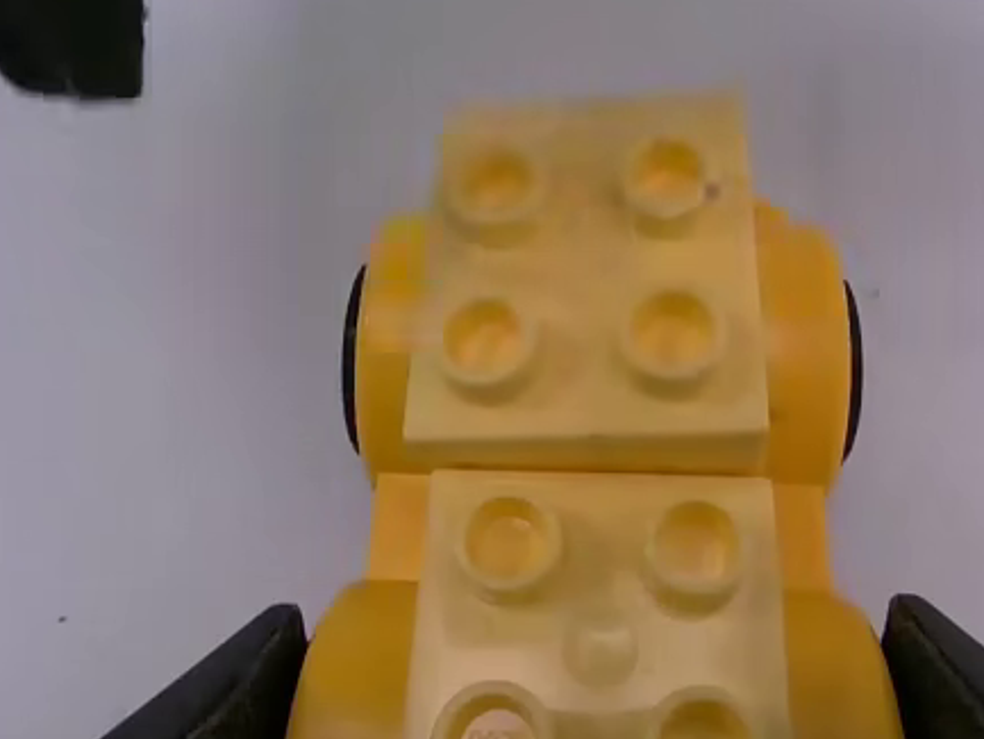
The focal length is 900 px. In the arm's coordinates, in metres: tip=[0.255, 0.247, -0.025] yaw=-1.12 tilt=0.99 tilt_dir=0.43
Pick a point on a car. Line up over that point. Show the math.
Car: at (585, 362)
Going straight down, the gripper lands at: (597, 653)
Gap right in the picture ~ -0.002 m
Gap up in the picture ~ 0.020 m
Picture right, in the arm's axes = (cos(yaw), sin(yaw)) = (cos(-1.12), sin(-1.12)) = (0.436, -0.900)
Picture up, in the arm's axes = (-sin(yaw), cos(yaw)) = (0.900, 0.436)
Move = gap right * picture right + gap up * picture up = -0.002 * (0.436, -0.900) + 0.020 * (0.900, 0.436) = (0.017, 0.011) m
New position = tip + move = (0.255, 0.247) + (0.017, 0.011) = (0.272, 0.258) m
Length of the move = sqrt(0.017**2 + 0.011**2) = 0.02025 m
Lined up before moving (within 0.02 m)? 0.02025 >= 0.02, so no
